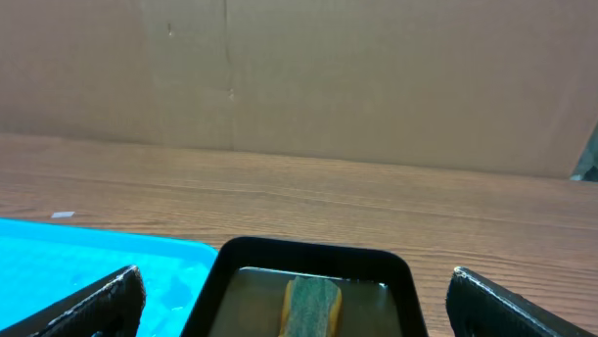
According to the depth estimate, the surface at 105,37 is 57 centimetres from the camera.
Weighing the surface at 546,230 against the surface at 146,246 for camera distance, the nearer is the surface at 146,246.
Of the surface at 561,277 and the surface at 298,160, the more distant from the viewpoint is the surface at 298,160.
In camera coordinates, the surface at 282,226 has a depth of 43 centimetres.
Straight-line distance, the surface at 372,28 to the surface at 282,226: 36 centimetres.
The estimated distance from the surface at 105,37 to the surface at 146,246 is 42 centimetres.
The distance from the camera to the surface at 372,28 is 53 centimetres.
